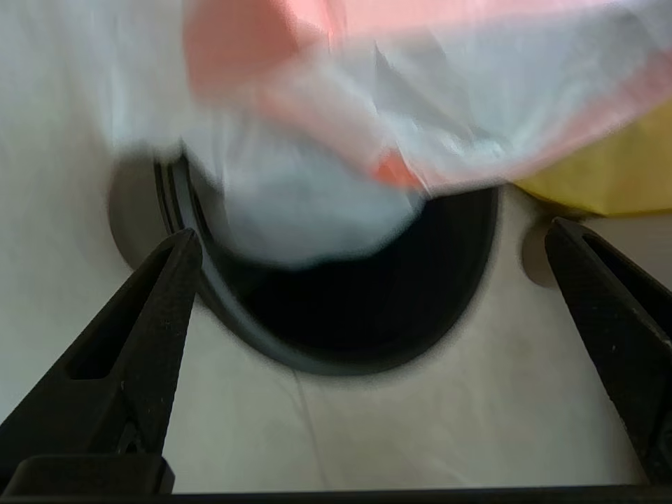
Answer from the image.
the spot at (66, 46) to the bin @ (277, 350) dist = 365 millimetres.
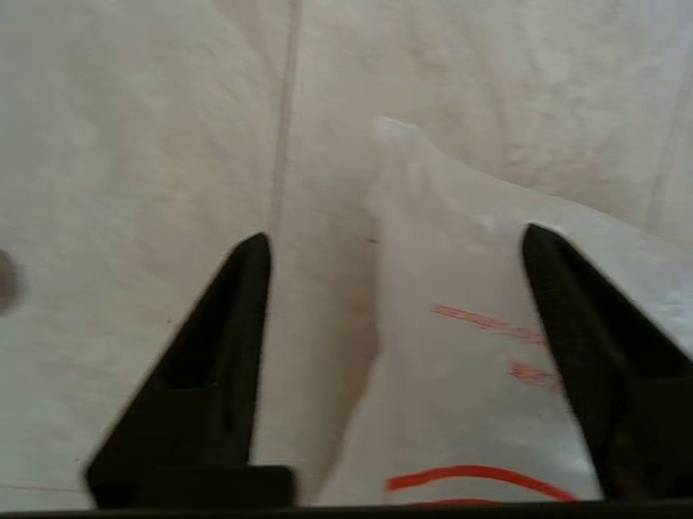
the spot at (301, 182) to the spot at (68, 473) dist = 325 millimetres.
